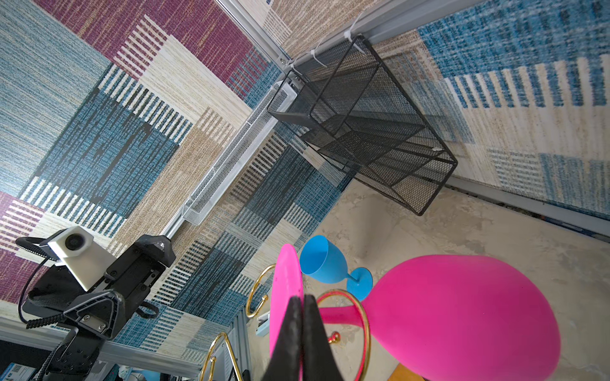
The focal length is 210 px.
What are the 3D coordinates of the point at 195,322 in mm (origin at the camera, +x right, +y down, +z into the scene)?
(-399, 472, 805)

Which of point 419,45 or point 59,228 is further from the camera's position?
point 59,228

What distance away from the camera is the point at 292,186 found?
2.555 ft

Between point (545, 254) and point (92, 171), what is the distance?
0.966 metres

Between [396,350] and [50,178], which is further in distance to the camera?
[50,178]

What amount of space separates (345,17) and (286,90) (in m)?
0.262

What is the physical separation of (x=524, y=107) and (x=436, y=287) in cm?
28.8

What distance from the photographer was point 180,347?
32.05 inches

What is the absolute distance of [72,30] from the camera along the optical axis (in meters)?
0.485

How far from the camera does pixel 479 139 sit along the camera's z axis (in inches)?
14.47

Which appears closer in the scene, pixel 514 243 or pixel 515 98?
pixel 515 98

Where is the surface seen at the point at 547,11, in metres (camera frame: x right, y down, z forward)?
(0.216, -0.145, 0.188)

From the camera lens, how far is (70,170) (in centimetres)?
55.3

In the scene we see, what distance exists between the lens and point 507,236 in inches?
14.49

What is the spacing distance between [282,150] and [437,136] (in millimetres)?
467

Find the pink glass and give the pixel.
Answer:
(462,313)

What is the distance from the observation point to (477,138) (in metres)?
0.372

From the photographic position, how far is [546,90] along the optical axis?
9.45 inches
